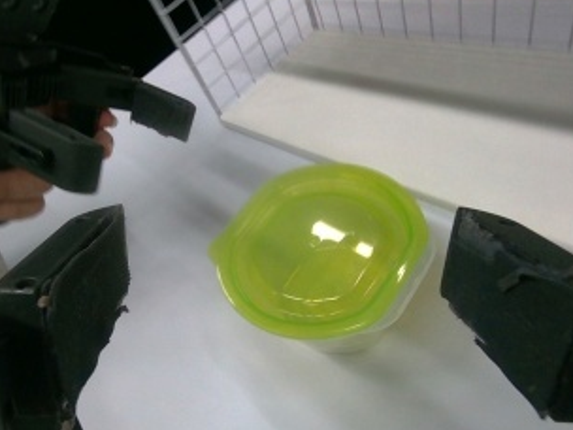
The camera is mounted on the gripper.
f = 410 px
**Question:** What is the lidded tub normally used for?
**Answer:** Storing food

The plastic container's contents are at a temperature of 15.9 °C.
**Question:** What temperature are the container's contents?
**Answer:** The container's contents are at 15.9 °C.

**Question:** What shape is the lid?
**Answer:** The lid is roughly round.

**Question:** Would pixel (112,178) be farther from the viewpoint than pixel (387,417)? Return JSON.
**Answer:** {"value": true}

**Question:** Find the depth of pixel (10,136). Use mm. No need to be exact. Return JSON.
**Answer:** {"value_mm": 161}

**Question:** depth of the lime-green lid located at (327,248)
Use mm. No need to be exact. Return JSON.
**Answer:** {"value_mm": 215}

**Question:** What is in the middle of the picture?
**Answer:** A plastic container with a lid

